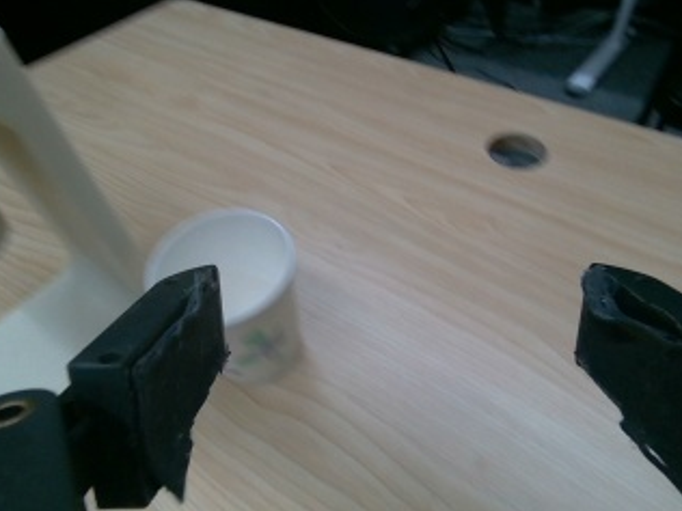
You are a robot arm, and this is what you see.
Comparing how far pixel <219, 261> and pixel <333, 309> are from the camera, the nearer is pixel <219, 261>.
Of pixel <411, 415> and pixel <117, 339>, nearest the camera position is pixel <117, 339>.
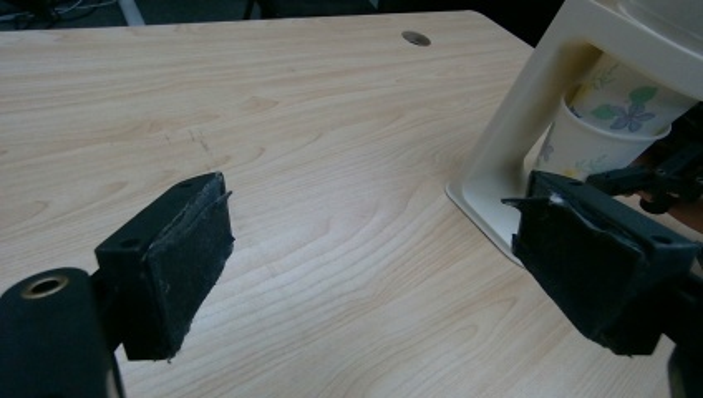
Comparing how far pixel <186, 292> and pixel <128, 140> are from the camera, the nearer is pixel <186, 292>.
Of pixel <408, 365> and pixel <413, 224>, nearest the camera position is pixel <408, 365>.
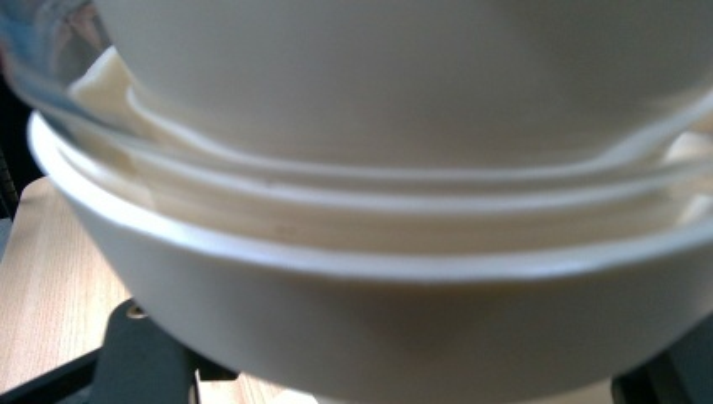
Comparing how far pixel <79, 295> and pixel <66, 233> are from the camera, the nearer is pixel <79, 295>.
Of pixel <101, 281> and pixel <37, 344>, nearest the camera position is pixel <37, 344>.
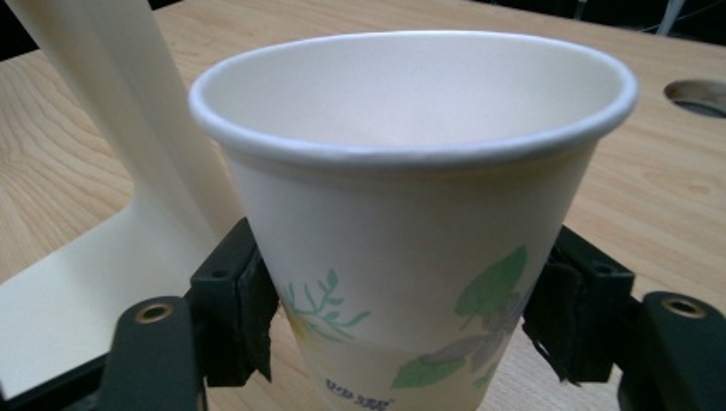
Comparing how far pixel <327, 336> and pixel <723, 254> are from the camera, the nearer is pixel <327, 336>.
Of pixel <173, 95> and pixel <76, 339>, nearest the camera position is pixel <173, 95>.
